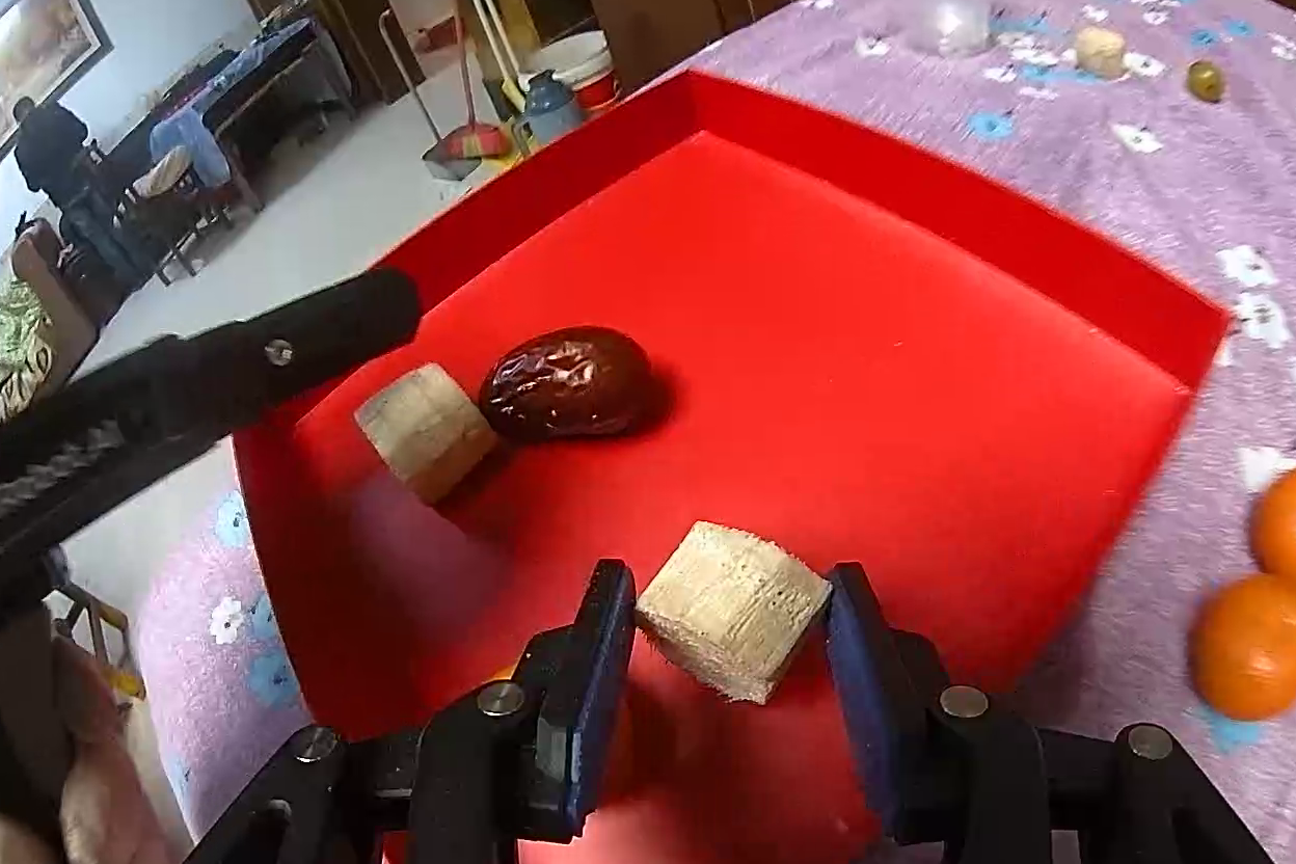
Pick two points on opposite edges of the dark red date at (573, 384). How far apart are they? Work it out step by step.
Actual size ≈ 3.2 cm
Opposite edges: (569, 327), (578, 441)
Size in the image = √((578 - 569)² + (441 - 327)²) = 114 px
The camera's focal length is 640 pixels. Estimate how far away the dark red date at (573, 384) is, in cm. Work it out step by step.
Distance from the camera = focal length × actual size / size in the image = 640 × 3.2 / 114 = 18.0 cm
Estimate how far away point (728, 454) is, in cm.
17.3
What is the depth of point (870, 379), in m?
0.179
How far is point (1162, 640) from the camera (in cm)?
11.9
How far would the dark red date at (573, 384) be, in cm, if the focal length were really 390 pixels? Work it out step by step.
Distance from the camera = focal length × actual size / size in the image = 390 × 3.2 / 114 = 10.9 cm
